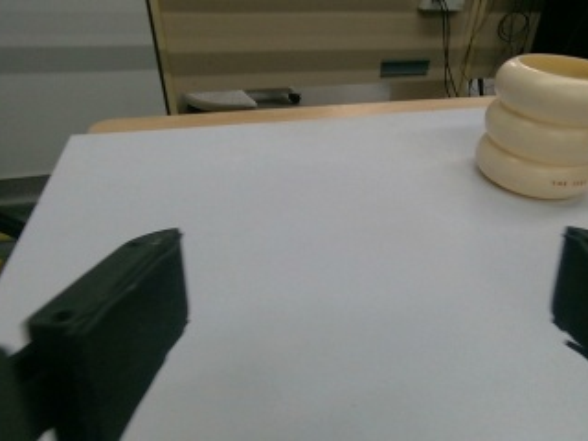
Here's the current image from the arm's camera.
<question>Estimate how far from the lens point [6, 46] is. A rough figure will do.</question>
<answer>It's about 1219 mm away.</answer>
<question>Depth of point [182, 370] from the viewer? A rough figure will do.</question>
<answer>I'd say 195 mm.</answer>
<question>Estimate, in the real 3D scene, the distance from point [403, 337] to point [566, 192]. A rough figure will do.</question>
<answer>Somewhere around 211 mm.</answer>
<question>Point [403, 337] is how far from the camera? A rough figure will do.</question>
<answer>Roughly 209 mm from the viewpoint.</answer>
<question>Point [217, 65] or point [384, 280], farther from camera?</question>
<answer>I'd go with point [217, 65].</answer>
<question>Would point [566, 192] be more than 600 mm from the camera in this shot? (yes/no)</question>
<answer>no</answer>
